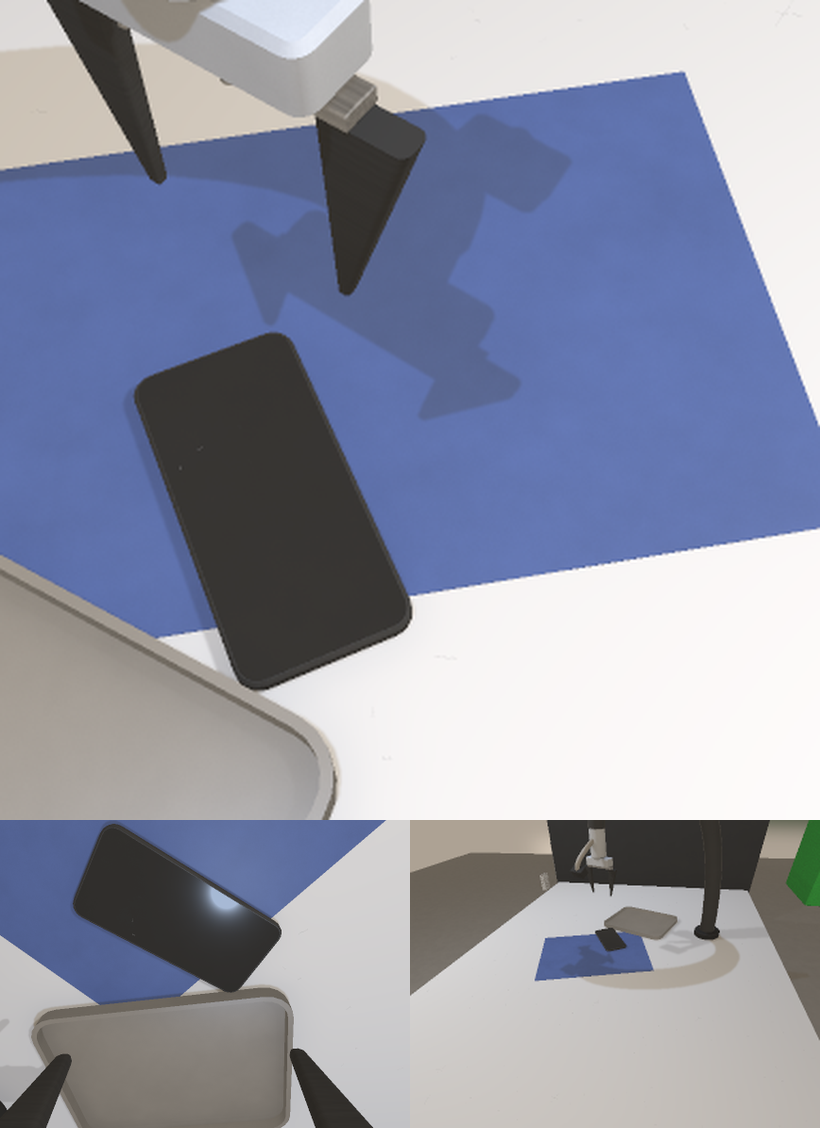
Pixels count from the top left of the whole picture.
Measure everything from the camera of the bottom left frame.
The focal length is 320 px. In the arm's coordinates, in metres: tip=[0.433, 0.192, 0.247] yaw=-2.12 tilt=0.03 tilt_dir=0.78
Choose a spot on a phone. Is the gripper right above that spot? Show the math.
Phone: pixel (172, 910)
Where the gripper would land: (190, 900)
Error right in the image ≈ -0.014 m
Error up in the image ≈ -0.008 m
Image right, in the arm's axes = (cos(yaw), sin(yaw)) = (cos(-2.12), sin(-2.12)) = (-0.522, -0.853)
Image up, in the arm's axes = (-sin(yaw), cos(yaw)) = (0.853, -0.522)
Move = error right * image right + error up * image up = -0.014 * (-0.522, -0.853) + (-0.008) * (0.853, -0.522) = (0.000, 0.016) m
Target = tip + move = (0.433, 0.192) + (0.000, 0.016) = (0.433, 0.208) m
Length of the move = sqrt(0.000^2 + 0.016^2) = 0.016 m
Lined up (within 0.02 m)? 0.016 < 0.02, so yes
